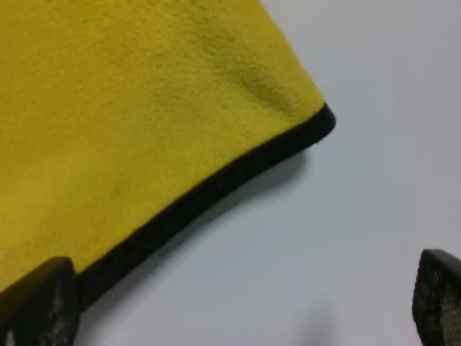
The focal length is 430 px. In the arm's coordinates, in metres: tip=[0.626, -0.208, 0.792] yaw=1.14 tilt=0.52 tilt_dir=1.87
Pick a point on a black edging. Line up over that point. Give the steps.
Black edging: at (103, 274)
Where the gripper would land: (187, 248)
Gap right in the image ≈ -0.033 m
Gap up in the image ≈ -0.002 m
Image right, in the arm's axes = (cos(yaw), sin(yaw)) = (cos(1.14), sin(1.14)) = (0.418, 0.909)
Image up, in the arm's axes = (-sin(yaw), cos(yaw)) = (-0.909, 0.418)
Move = gap right × image right + gap up × image up = -0.033 × (0.418, 0.909) + (-0.002) × (-0.909, 0.418) = (-0.012, -0.031) m
Target = tip + move = (0.626, -0.208) + (-0.012, -0.031) = (0.614, -0.239) m
Length of the move = √((-0.012)² + (-0.031)²) = 0.033 m
Already lined up (within 0.02 m)? 0.033 ≥ 0.02, so no
